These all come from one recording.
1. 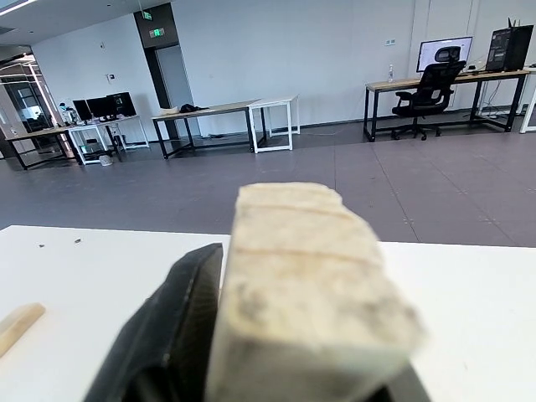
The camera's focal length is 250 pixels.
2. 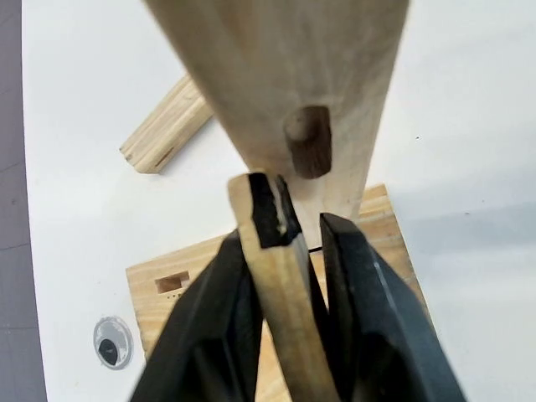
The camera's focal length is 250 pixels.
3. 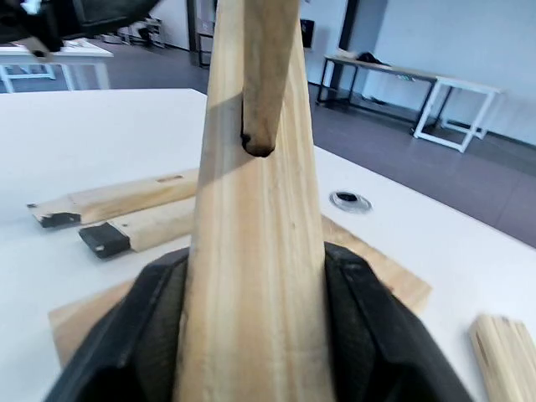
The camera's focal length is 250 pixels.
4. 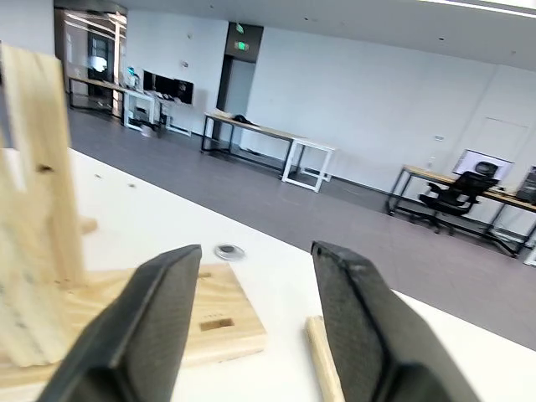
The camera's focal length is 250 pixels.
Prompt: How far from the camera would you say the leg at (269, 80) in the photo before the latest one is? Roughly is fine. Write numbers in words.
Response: sixty-two millimetres

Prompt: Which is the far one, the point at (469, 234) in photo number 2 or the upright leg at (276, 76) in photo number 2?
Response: the point at (469, 234) in photo number 2

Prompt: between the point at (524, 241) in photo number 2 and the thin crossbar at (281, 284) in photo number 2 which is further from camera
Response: the point at (524, 241) in photo number 2

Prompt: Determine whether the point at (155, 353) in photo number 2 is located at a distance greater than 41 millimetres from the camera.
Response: yes

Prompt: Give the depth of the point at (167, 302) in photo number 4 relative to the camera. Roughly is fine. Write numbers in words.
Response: seventy-one millimetres

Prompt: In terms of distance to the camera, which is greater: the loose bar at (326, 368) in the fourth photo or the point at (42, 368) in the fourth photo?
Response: the loose bar at (326, 368) in the fourth photo

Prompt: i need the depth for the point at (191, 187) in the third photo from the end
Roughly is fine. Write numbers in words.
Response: two hundred forty-seven millimetres

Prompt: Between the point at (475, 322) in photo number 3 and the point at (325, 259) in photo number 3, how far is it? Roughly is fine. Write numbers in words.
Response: one hundred eighty-two millimetres

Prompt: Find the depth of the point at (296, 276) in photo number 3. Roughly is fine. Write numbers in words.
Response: seventy-four millimetres

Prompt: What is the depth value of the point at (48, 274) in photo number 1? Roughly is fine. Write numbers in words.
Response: four hundred nine millimetres

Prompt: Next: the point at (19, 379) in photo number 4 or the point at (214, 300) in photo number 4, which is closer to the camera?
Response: the point at (19, 379) in photo number 4

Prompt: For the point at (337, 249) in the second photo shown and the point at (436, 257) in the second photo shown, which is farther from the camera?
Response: the point at (436, 257) in the second photo shown

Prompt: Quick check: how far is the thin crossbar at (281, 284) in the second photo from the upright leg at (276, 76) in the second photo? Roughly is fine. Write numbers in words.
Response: forty-seven millimetres

